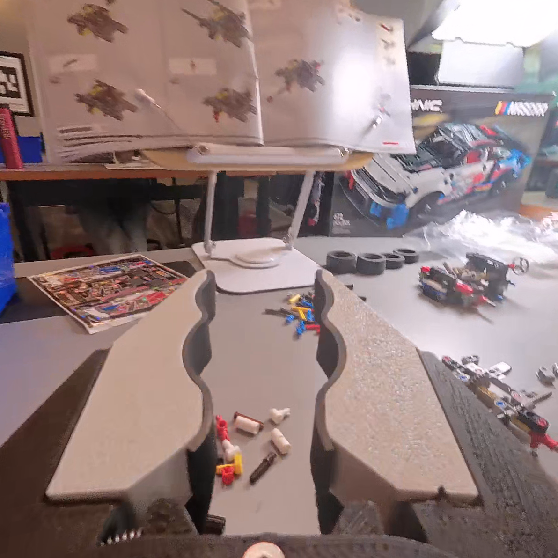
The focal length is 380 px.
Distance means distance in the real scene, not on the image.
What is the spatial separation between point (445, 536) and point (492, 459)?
1.9cm

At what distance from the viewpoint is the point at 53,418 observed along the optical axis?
2.82 inches

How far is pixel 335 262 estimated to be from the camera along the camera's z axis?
56.4 centimetres

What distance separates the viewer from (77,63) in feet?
1.423

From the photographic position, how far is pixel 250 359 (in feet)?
1.121

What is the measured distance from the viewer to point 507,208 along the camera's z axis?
30.74 inches

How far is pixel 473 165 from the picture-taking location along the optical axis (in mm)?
738

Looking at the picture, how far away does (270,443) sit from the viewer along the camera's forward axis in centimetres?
24.9

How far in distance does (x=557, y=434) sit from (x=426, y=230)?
0.509 metres

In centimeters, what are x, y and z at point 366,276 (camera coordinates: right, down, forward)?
(12.6, 0.1, 56.1)

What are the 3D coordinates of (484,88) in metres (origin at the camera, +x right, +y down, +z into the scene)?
(0.378, -0.346, 0.748)

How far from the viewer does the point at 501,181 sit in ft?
2.484

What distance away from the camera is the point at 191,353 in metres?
0.094

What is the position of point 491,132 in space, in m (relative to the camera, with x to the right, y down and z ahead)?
(0.379, -0.257, 0.720)
